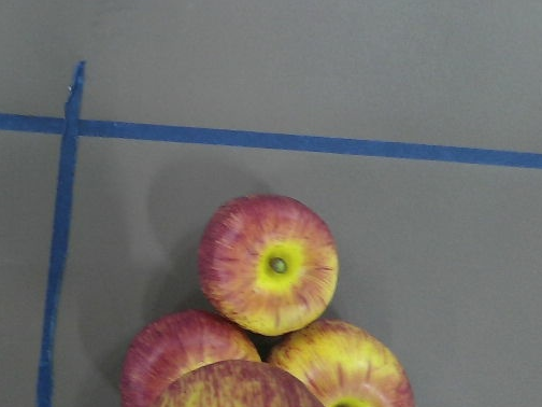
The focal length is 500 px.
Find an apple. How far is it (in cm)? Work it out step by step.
Location: (269, 267)
Edges: (268, 195), (268, 335)
Span in the image = 335 − 195 = 140 px
True span ≈ 6.7 cm
Distance from the camera = focal length × true span ÷ span in the image = 500 × 6.7 ÷ 140 = 23.9 cm
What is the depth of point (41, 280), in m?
0.287
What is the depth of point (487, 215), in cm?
31.3
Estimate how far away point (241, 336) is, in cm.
24.7
